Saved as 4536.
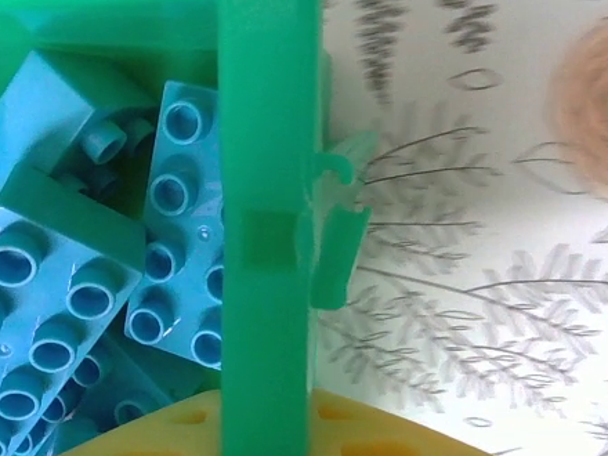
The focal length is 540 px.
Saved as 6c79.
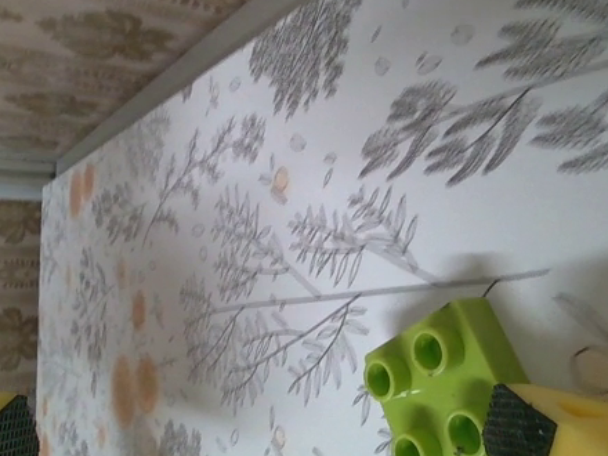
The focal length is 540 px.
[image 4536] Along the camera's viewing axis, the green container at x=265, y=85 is 5.4cm out.
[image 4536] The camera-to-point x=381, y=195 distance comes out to 13.3cm.
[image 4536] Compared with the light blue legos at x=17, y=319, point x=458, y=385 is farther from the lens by 3.7cm.
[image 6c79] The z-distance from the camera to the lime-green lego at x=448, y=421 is 10.8cm.
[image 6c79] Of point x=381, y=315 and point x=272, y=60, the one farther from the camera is point x=272, y=60.
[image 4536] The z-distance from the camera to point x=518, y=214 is 12.8cm.
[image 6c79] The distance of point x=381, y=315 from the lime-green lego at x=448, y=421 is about 3.7cm.
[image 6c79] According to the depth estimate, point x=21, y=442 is 8.6cm from the camera.
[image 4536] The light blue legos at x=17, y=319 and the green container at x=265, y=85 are 8.0cm apart.
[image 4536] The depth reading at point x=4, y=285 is 9.5cm.
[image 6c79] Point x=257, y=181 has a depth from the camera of 19.1cm.
